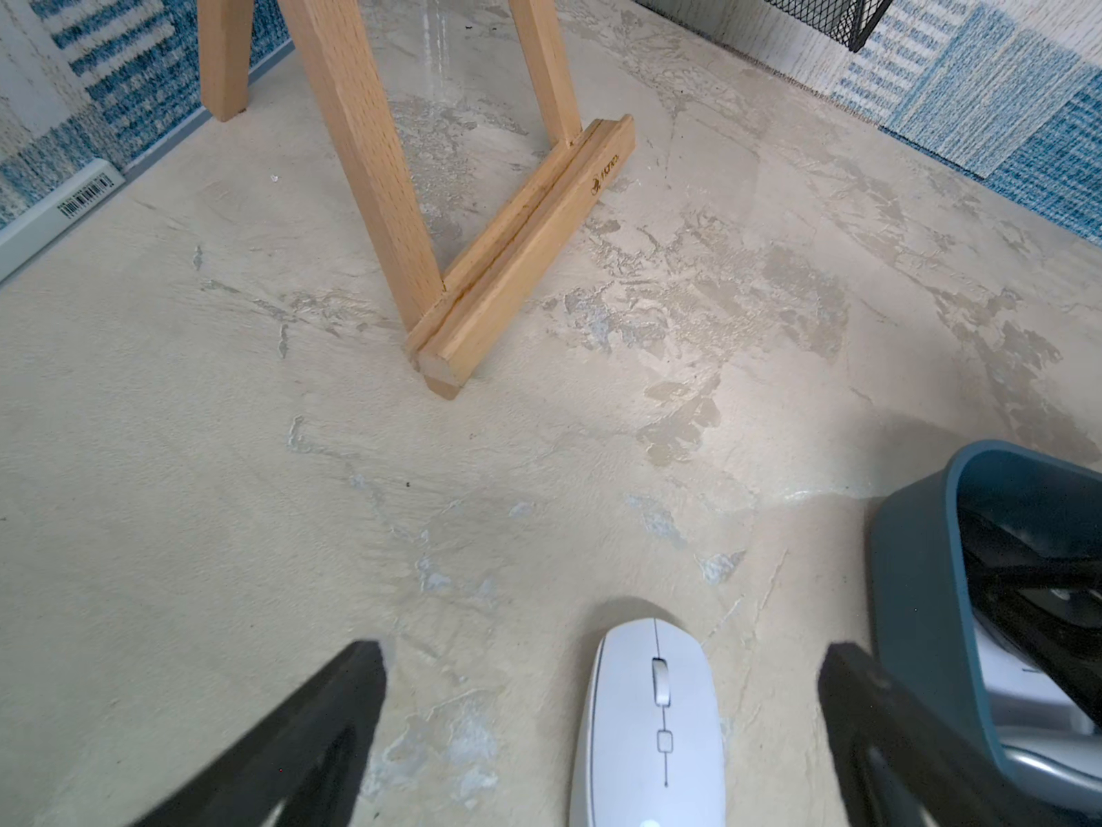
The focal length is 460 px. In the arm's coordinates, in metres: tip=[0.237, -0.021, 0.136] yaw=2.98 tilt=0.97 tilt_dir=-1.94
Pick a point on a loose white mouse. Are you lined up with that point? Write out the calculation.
Loose white mouse: pixel (648, 716)
Going straight down, the gripper lands at: (529, 659)
Offset right in the image ~ 0.044 m
Offset up in the image ~ -0.018 m
Image right, in the arm's axes = (cos(yaw), sin(yaw)) = (cos(2.98), sin(2.98)) = (-0.987, 0.161)
Image up, in the arm's axes = (-sin(yaw), cos(yaw)) = (-0.161, -0.987)
Move = offset right * image right + offset up * image up = 0.044 * (-0.987, 0.161) + (-0.018) * (-0.161, -0.987) = (-0.041, 0.025) m
New position = tip + move = (0.237, -0.021) + (-0.041, 0.025) = (0.196, 0.004) m
Distance to move = sqrt((-0.041)**2 + 0.025**2) = 0.048 m
Lined up (within 0.02 m)? 0.048 >= 0.02, so no
